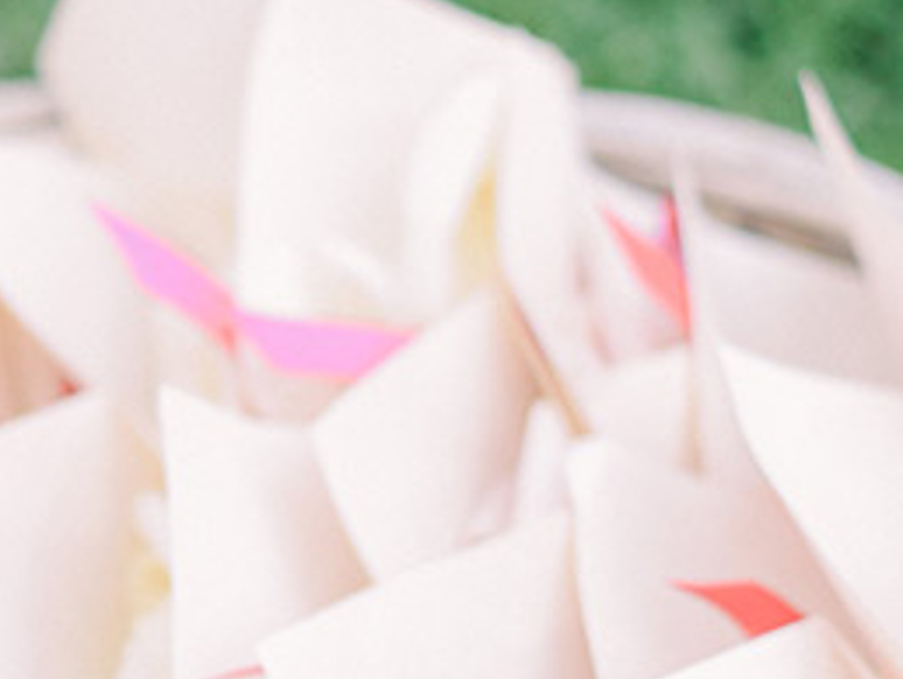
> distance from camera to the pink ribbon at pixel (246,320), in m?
about 0.855m
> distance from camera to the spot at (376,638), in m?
about 0.808m
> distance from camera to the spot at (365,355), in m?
about 0.854m
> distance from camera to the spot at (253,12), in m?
about 0.894m
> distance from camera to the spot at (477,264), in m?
about 0.875m
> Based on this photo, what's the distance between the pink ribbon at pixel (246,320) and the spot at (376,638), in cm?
about 7.3cm
